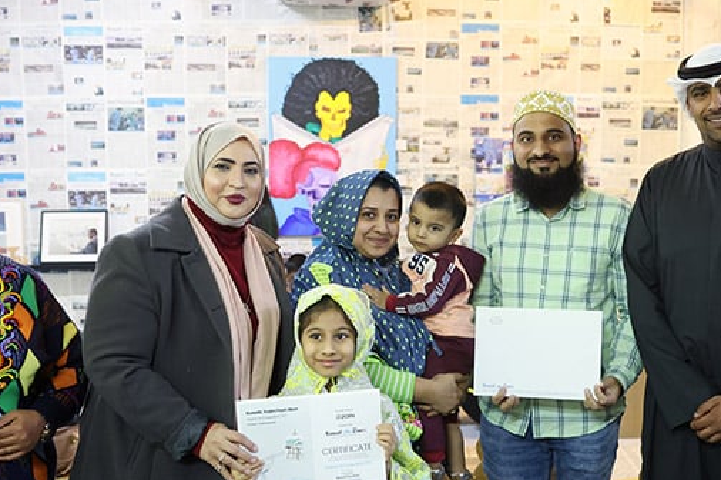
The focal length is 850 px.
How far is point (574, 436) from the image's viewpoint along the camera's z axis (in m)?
2.57

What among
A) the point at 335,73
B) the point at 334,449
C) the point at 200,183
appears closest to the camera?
the point at 334,449

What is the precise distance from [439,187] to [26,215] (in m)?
4.97

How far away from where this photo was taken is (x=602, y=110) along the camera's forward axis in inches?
259

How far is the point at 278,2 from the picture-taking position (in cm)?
674

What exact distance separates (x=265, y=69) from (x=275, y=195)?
0.97 meters

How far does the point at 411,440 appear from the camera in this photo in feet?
8.17

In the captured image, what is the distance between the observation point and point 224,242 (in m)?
2.36

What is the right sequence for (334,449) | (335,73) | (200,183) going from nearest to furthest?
(334,449), (200,183), (335,73)

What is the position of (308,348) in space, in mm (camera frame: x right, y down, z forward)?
(-130, 282, 2229)

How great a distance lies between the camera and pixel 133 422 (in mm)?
2152

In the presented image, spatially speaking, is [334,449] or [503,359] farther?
[503,359]

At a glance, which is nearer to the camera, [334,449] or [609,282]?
[334,449]

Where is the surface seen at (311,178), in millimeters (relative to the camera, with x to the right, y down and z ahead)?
(-360, -463, 6733)

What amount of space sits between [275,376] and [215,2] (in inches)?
196

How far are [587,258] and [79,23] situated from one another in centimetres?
537

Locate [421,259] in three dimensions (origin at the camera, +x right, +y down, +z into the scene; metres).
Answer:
(0.20, 0.07, 2.80)

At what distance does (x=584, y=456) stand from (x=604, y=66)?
4641 mm

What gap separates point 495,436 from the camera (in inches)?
106

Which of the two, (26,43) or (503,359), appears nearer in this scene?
(503,359)

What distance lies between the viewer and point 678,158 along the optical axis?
2.70 m

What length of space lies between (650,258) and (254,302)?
3.96 ft

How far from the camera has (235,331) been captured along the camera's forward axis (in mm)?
2253
